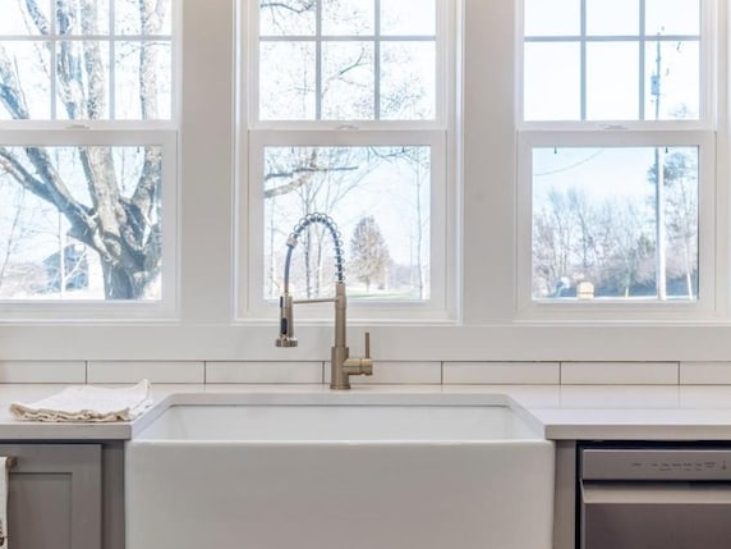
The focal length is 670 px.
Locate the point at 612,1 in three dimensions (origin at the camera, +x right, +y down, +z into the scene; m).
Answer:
(0.78, -0.86, 2.16)

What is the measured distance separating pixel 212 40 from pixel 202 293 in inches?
29.9

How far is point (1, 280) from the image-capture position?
2.09 m

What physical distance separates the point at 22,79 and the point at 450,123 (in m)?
1.37

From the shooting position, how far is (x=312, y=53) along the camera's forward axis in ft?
7.02

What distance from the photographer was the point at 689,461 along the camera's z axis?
141cm

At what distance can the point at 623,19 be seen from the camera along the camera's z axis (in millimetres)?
2155

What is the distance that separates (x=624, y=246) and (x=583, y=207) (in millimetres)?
177

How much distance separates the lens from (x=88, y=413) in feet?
4.67

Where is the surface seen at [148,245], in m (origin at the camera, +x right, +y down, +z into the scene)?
(-0.69, -0.09, 2.10)

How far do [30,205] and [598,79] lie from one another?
1850 millimetres

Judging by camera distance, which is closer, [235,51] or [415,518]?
[415,518]

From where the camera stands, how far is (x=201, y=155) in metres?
2.01

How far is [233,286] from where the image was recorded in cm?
202

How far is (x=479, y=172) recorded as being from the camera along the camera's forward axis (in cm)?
203

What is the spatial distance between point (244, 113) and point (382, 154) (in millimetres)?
453

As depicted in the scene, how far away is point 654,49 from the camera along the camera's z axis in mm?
2162

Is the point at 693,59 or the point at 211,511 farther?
the point at 693,59

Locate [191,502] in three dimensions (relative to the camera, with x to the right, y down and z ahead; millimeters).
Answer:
(-359, 469, 1360)

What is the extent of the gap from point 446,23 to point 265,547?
161cm
